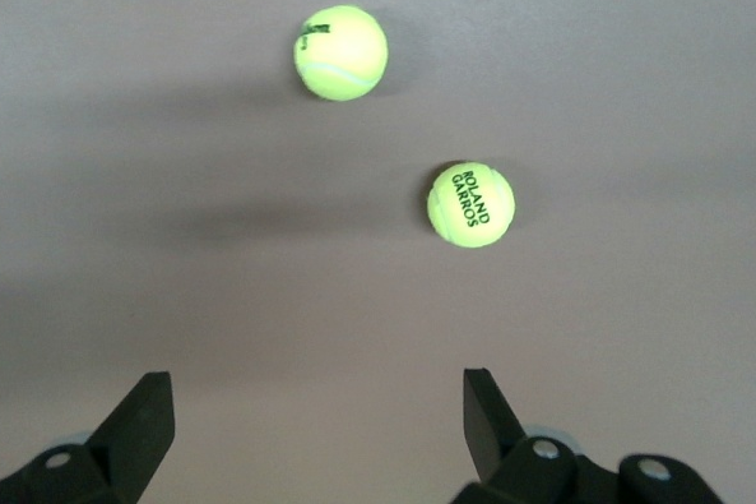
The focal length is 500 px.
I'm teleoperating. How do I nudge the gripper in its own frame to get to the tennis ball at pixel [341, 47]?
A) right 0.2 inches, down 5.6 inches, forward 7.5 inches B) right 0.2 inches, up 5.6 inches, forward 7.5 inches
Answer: B
